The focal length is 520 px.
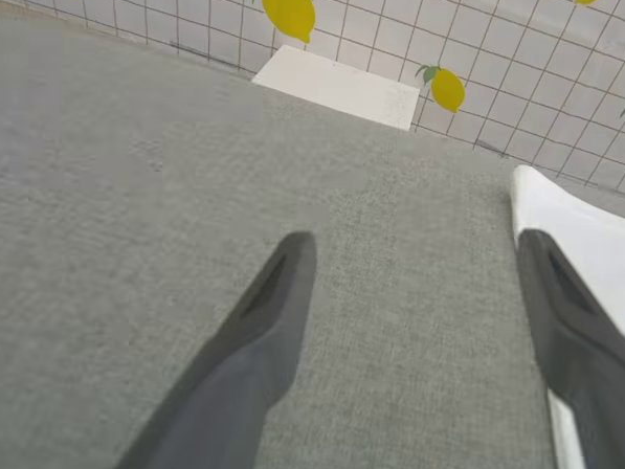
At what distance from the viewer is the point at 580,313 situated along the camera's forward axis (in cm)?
8.1

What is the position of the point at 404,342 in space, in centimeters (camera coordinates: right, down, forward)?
(3.0, 3.6, 16.9)

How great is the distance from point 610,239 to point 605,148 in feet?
1.877

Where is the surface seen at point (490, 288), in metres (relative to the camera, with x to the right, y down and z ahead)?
(0.069, 0.021, 0.192)

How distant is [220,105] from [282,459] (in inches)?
6.78

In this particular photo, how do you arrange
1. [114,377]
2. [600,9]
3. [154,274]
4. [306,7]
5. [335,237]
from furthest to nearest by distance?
[306,7] → [600,9] → [335,237] → [154,274] → [114,377]

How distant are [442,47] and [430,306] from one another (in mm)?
590

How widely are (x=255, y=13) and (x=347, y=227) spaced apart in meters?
0.614

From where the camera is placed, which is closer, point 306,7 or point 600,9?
point 600,9

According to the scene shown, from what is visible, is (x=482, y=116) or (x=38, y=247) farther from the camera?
(x=482, y=116)

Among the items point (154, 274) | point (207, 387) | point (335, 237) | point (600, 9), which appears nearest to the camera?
point (207, 387)

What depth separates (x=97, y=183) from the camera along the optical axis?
7.99 inches

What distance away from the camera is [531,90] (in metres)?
0.681

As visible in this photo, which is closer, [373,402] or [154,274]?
[373,402]

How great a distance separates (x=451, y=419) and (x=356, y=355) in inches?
1.36

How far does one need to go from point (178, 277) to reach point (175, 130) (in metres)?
0.085

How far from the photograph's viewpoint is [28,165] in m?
0.204

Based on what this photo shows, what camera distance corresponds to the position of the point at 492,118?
0.727 meters

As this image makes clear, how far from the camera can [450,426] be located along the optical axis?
0.491 ft

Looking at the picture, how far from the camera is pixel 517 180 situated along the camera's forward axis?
0.237 metres

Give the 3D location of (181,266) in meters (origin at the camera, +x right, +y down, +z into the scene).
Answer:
(-0.043, 0.010, 0.180)

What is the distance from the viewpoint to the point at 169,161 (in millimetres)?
218

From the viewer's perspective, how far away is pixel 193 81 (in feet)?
0.883
